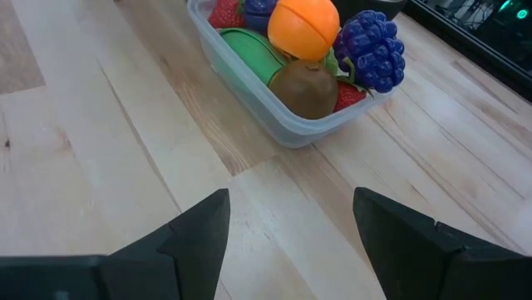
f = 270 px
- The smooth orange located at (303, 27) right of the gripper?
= yes
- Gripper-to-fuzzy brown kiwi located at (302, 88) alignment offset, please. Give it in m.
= right by 0.014 / up by 0.031
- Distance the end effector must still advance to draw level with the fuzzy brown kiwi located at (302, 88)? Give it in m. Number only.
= 0.092
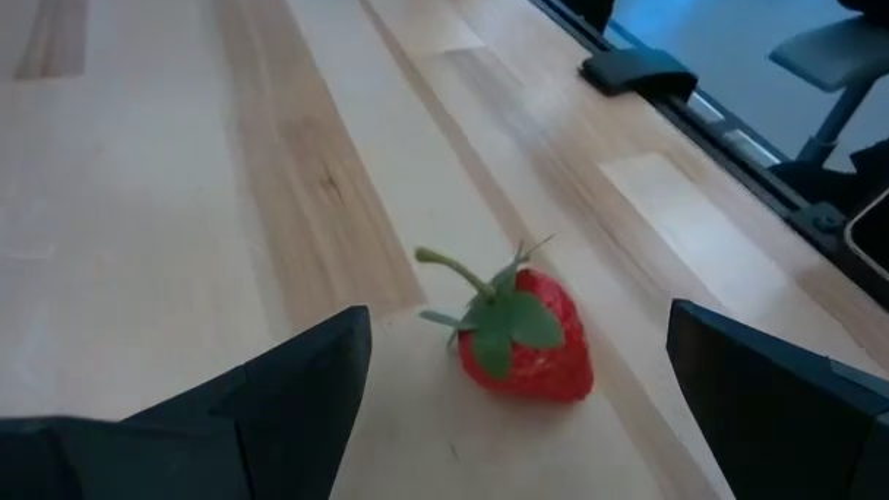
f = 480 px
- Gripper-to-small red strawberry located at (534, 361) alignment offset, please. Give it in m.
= right by 0.003 / down by 0.004
